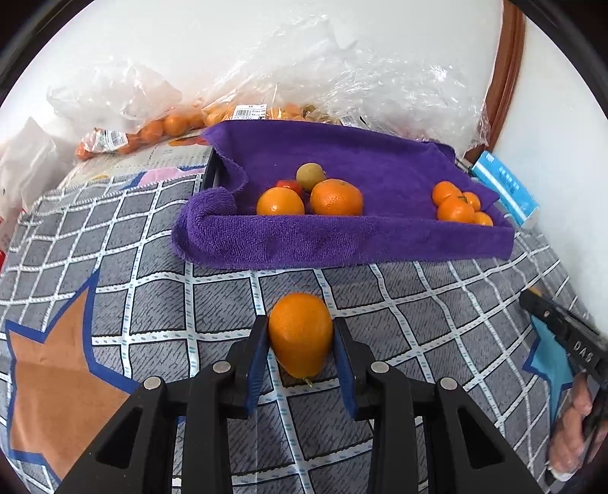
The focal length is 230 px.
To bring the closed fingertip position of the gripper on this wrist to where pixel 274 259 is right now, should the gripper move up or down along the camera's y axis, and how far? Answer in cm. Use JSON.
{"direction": "up", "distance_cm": 3.8}

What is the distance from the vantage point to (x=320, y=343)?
0.098 metres

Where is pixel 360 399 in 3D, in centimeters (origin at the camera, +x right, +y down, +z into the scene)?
(2.0, 4.5, 6.6)

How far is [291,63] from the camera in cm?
27.4

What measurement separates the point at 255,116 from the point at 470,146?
1.694 feet

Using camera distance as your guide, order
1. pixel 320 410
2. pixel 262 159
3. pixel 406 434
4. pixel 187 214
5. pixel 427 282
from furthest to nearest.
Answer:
pixel 262 159, pixel 427 282, pixel 187 214, pixel 320 410, pixel 406 434

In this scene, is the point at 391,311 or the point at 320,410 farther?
the point at 391,311

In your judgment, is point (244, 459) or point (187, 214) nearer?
point (244, 459)

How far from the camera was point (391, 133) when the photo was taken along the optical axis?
1.107 ft

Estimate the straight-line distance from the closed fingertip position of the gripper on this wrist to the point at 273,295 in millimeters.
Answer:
23

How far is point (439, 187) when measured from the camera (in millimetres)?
224

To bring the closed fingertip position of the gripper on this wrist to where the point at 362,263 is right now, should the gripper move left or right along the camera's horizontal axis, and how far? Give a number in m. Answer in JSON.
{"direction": "right", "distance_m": 0.044}

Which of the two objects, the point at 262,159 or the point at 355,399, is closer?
the point at 355,399

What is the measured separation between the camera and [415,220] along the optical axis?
0.490 ft

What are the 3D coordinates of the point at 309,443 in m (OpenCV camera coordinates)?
(0.005, 0.081, 0.082)

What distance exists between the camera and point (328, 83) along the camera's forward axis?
11.87 inches

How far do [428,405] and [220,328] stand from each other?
0.345ft

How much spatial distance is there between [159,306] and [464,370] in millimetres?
194

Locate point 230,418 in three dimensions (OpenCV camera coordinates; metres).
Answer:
(-0.024, 0.052, 0.064)

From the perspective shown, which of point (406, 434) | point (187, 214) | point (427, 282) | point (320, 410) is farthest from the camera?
point (427, 282)

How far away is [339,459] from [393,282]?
121 millimetres

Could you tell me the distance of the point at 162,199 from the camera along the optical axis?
7.01 inches

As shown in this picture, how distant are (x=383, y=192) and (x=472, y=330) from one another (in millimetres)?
162

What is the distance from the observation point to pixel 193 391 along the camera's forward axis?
0.200 ft

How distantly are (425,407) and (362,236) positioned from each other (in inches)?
4.20

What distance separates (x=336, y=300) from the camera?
14.0cm

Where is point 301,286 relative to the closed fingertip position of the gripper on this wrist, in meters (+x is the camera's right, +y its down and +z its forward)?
(0.001, -0.021, 0.012)
